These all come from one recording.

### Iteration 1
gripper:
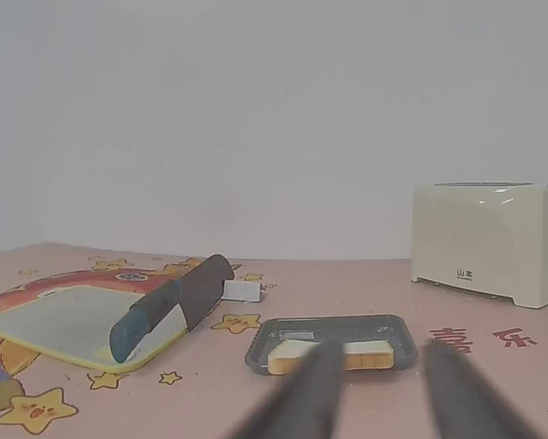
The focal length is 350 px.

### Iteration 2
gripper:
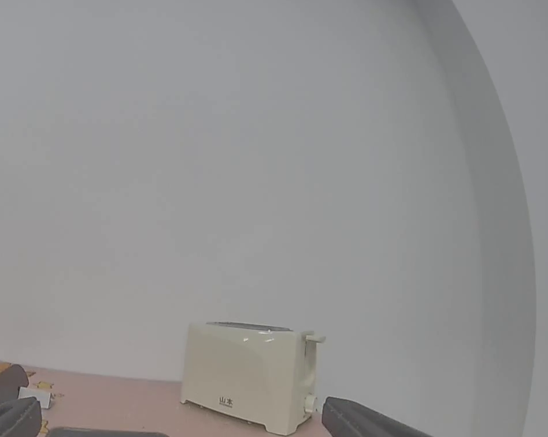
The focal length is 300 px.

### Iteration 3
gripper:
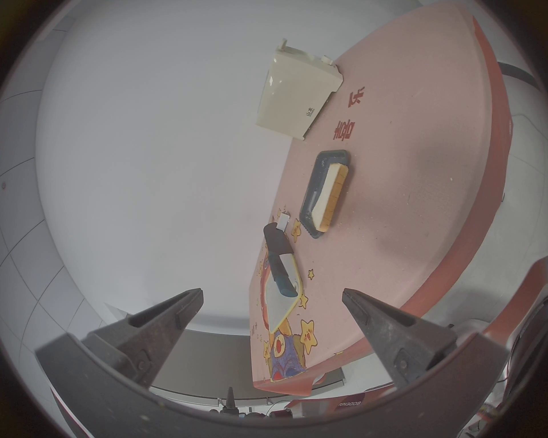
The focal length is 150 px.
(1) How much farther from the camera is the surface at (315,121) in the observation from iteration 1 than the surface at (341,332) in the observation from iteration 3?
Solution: 55.2 cm

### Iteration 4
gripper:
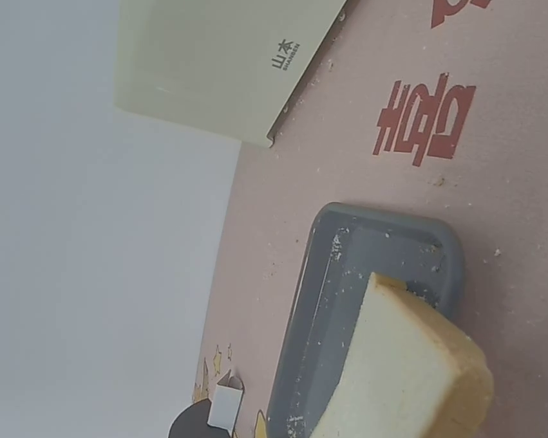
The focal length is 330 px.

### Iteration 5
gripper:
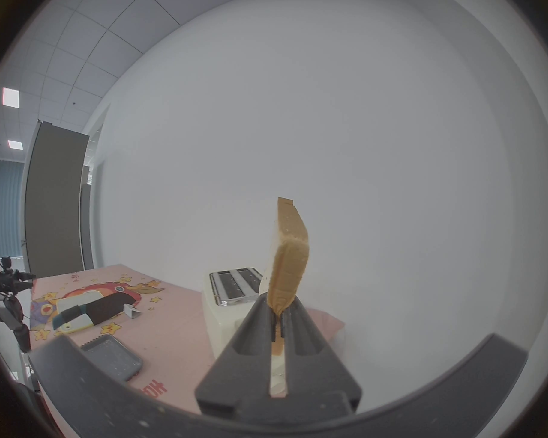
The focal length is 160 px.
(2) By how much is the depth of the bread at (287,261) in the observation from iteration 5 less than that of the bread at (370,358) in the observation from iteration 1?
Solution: 20.3 cm

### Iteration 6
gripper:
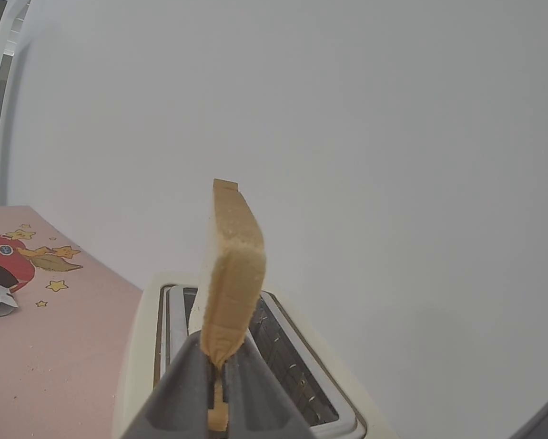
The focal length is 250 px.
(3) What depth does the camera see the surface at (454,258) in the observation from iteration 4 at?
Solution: 9.8 cm
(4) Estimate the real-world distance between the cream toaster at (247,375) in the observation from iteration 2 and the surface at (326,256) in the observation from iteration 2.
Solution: 46.7 cm
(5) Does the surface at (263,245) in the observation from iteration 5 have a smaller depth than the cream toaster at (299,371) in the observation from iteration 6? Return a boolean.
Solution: False
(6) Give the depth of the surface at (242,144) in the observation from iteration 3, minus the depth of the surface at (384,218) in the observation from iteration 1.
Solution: -14.2 cm
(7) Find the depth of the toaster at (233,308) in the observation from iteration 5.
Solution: 18.1 cm
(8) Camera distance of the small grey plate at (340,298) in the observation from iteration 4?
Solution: 16.7 cm
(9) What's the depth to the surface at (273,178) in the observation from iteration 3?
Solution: 63.1 cm
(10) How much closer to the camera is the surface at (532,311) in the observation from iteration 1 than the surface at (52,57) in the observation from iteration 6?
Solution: 18.8 cm
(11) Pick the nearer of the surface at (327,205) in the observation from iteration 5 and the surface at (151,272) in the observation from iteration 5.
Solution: The surface at (327,205) in the observation from iteration 5
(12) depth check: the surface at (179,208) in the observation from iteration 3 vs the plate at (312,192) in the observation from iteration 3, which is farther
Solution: The surface at (179,208) in the observation from iteration 3
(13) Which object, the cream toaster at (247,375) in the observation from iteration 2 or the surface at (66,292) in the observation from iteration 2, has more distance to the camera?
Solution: The surface at (66,292) in the observation from iteration 2
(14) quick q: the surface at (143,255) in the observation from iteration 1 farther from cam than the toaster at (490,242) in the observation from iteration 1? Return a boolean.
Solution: True
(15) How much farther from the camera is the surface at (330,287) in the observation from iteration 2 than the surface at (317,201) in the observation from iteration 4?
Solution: 60.2 cm
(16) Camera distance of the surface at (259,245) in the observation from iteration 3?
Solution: 78.4 cm
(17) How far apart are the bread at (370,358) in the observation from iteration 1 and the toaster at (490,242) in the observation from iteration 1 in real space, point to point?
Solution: 26.4 cm
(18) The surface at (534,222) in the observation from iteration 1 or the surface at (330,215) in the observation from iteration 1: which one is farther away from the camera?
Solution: The surface at (330,215) in the observation from iteration 1
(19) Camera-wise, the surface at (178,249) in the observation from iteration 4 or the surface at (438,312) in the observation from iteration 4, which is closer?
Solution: The surface at (438,312) in the observation from iteration 4
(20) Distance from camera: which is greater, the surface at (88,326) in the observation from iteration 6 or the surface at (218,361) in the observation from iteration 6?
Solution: The surface at (88,326) in the observation from iteration 6
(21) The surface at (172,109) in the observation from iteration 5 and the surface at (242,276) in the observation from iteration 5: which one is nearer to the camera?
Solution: The surface at (242,276) in the observation from iteration 5
